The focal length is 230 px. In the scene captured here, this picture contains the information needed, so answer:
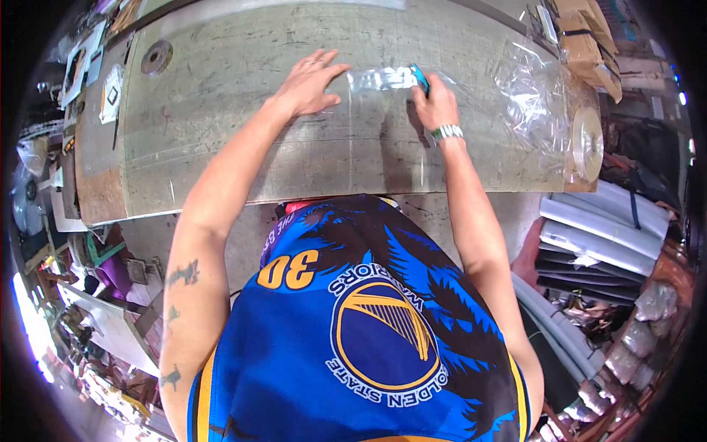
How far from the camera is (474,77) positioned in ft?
1.468

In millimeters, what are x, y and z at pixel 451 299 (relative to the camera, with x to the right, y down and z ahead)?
(102, 88, 221)

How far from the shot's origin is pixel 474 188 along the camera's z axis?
0.337 meters

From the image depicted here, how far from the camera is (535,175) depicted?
0.577m

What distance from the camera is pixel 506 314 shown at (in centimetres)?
23.5

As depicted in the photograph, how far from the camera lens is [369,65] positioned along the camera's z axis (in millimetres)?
409

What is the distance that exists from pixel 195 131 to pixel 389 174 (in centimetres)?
45.2

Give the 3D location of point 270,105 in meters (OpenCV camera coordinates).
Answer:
(-0.132, -0.170, 0.294)

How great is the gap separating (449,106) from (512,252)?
6.439ft

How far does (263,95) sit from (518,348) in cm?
60.4

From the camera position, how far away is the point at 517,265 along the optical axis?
186.1 cm

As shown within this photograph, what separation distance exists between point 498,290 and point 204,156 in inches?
23.22

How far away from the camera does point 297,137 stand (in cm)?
43.1

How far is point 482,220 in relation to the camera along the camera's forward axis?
33.1 cm

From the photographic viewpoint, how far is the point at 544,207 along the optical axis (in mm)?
1546

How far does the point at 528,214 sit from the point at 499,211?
42.4 centimetres

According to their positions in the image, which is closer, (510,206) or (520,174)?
(520,174)

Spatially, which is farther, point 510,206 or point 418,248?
point 510,206

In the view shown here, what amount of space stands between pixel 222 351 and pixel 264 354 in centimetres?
4.0

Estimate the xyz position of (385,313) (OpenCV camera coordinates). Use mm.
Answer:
(24, 81, 179)

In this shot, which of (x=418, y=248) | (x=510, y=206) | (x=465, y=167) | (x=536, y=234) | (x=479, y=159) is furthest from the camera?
(x=536, y=234)

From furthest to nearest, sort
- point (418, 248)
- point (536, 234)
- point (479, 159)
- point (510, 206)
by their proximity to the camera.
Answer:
point (536, 234) → point (510, 206) → point (479, 159) → point (418, 248)

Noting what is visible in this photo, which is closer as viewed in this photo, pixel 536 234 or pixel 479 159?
pixel 479 159
